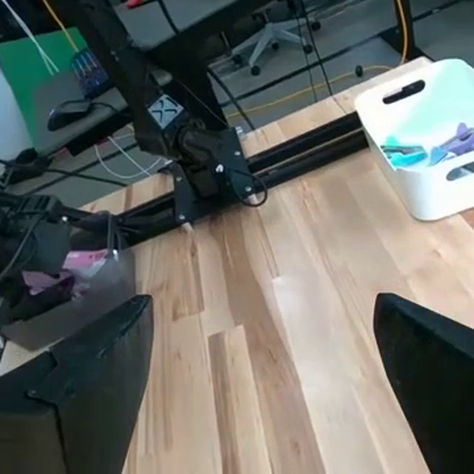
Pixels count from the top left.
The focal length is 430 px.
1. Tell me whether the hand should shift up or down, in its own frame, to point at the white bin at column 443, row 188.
It's down.
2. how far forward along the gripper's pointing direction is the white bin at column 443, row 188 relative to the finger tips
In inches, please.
Still 13.5 inches.
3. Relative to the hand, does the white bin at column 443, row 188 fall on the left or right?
Looks like right.
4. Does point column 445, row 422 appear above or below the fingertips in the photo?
Point column 445, row 422 appears below the fingertips in the photo.
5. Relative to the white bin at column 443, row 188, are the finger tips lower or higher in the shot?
The finger tips are lower in the shot.
